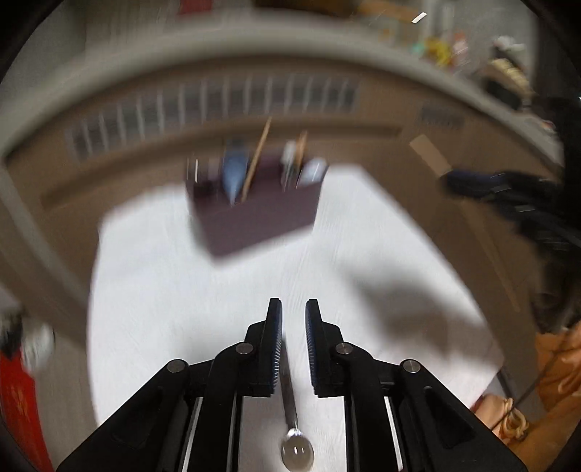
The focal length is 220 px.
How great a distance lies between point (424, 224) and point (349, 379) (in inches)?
42.50

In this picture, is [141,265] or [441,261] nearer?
[141,265]

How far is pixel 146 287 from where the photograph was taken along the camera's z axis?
272 millimetres

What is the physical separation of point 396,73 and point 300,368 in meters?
0.594

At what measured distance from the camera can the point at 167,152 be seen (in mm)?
343

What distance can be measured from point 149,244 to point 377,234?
1.290 ft

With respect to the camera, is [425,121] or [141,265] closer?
[141,265]

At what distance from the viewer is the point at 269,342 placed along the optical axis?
8.2 centimetres

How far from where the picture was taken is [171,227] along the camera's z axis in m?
0.348

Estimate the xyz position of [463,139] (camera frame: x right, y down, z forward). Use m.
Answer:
(0.650, -0.402, 0.583)

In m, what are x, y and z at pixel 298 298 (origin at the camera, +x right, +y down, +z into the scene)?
(0.009, 0.069, 0.286)

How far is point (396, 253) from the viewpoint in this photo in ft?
1.140

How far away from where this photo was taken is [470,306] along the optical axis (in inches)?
11.08

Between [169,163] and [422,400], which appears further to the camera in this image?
[169,163]

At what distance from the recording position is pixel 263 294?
0.286 meters

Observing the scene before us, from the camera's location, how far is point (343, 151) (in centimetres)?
48.4

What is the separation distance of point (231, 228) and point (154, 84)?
280 millimetres

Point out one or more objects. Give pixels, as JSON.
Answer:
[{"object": "metal spoon", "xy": [296, 447]}, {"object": "orange bag", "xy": [508, 418]}]
